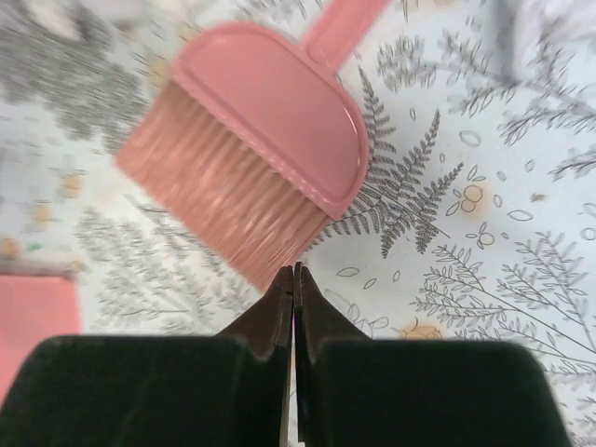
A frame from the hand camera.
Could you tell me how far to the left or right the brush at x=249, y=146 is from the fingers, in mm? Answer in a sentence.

Laterally, the brush at x=249, y=146 lies away from the gripper tips by 25 millimeters left.

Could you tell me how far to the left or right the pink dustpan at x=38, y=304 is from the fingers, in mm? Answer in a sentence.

Laterally, the pink dustpan at x=38, y=304 lies away from the gripper tips by 187 millimeters left.

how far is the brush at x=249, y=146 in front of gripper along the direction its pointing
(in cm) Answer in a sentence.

For the fingertips to be even with the brush at x=249, y=146, the arm must advance 7.7 centimeters.

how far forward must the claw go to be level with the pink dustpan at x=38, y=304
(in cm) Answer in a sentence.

Looking down the gripper's axis, the fingertips are behind the pink dustpan at x=38, y=304 by 4.3 centimeters.

